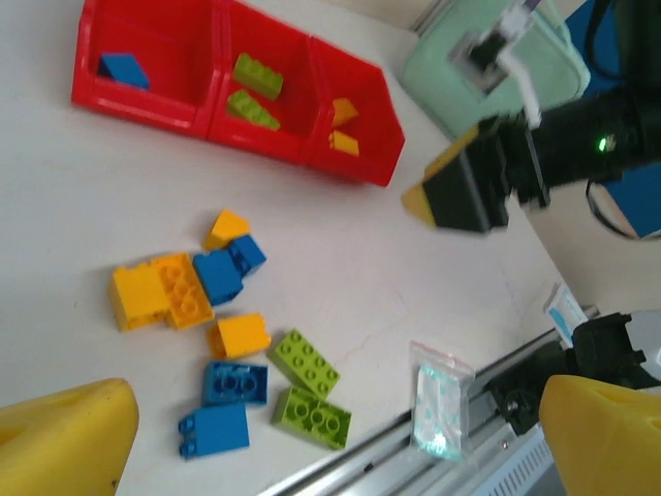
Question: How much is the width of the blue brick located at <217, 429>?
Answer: Approximately 1.2 inches

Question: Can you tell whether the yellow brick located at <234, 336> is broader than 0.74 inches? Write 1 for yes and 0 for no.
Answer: 1

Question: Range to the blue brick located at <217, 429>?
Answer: Approximately 11.3 inches

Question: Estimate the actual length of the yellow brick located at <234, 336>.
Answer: Approximately 1.9 inches

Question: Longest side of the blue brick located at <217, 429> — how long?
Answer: Approximately 1.9 inches

